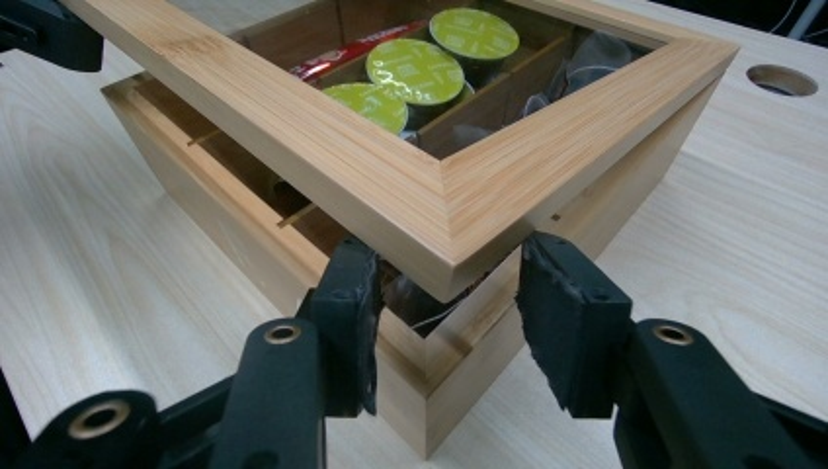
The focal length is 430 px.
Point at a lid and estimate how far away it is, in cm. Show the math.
Pixel: (469, 32)
Edge pixels: (430, 25), (518, 42)
Size in pixels = sqrt((518 - 430)^2 + (42 - 25)^2) = 90 px
True size ≈ 5.3 cm
Distance = focal length * true size / size in pixels = 430 * 5.3 / 90 = 25.3 cm
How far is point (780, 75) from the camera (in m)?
0.359
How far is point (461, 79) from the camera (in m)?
0.231
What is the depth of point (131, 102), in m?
0.208
